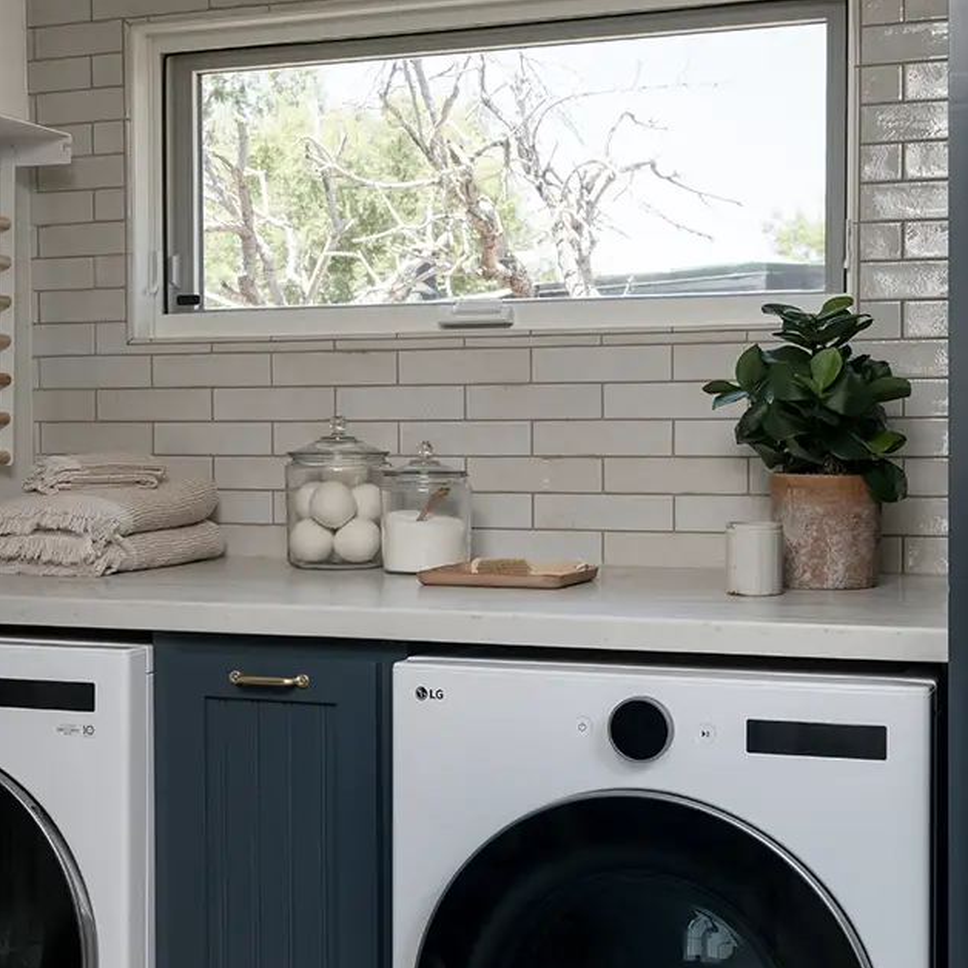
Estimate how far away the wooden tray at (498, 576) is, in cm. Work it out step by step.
Opposite edges: (419, 573), (597, 577)
Real size ≈ 26.7 cm
Apparent size = √((597 - 419)² + (577 - 573)²) = 178 px
Focal length ≈ 1730 px
Distance = focal length · real size / apparent size = 1730 · 26.7 / 178 = 259.5 cm
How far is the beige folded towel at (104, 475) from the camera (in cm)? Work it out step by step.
Opposite edges: (26, 477), (167, 468)
Real size ≈ 24.3 cm
Apparent size = √((167 - 26)² + (477 - 468)²) = 141 px
Distance = focal length · real size / apparent size = 1730 · 24.3 / 141 = 298.1 cm
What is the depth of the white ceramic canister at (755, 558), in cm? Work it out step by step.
Opposite edges: (754, 519), (754, 598)
Real size ≈ 11.1 cm
Apparent size = 598 - 519 = 79 px
Distance = focal length · real size / apparent size = 1730 · 11.1 / 79 = 243.1 cm
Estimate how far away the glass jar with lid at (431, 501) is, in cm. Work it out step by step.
Opposite edges: (426, 443), (426, 571)
Real size ≈ 21.7 cm
Apparent size = 571 - 443 = 128 px
Distance = focal length · real size / apparent size = 1730 · 21.7 / 128 = 293.3 cm
